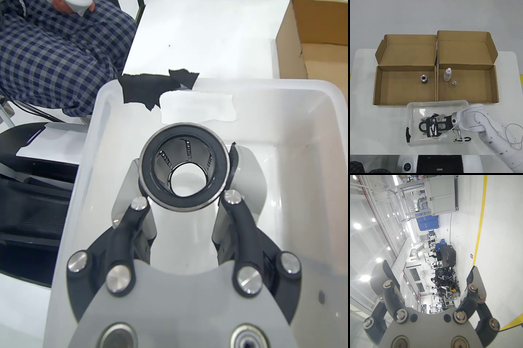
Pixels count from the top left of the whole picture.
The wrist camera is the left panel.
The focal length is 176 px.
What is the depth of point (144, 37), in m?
0.30
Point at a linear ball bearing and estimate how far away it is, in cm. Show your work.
Position in the image: (184, 131)
Endpoints: (139, 167), (229, 167)
Apparent span = 229 − 139 = 90 px
Actual span ≈ 5.3 cm
Depth = focal length × actual span ÷ apparent span = 176 × 5.3 ÷ 90 = 10.4 cm
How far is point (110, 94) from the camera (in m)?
0.15
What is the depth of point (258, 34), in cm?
28.2
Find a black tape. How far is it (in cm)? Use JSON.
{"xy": [154, 88], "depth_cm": 14.5}
